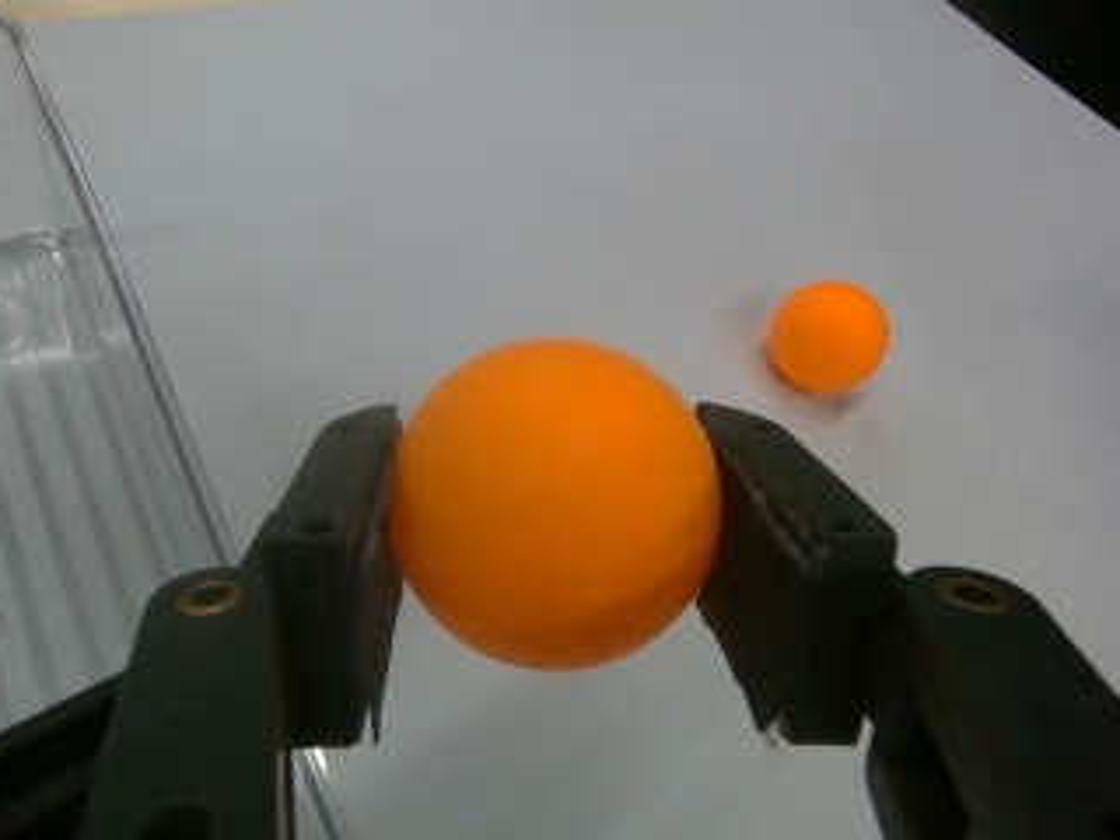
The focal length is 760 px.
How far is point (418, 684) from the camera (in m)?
0.192
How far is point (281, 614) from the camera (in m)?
0.072
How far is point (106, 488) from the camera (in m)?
0.202
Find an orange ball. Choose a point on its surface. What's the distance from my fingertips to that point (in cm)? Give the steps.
Where the fingertips would meet: at (537, 470), depth: about 11.4 cm
Orange ball: at (831, 323), depth: about 25.7 cm
Forward = object depth - fingertip depth = 25.7 - 11.4 = 14.3 cm
Right of the fingertips: about 11.2 cm
Down from the fingertips: about -4.0 cm
Straight-line distance = sqrt(forward^2 + right^2 + down^2) = sqrt(14.3^2 + 11.2^2 + (-4.0)^2) = 18.6 cm
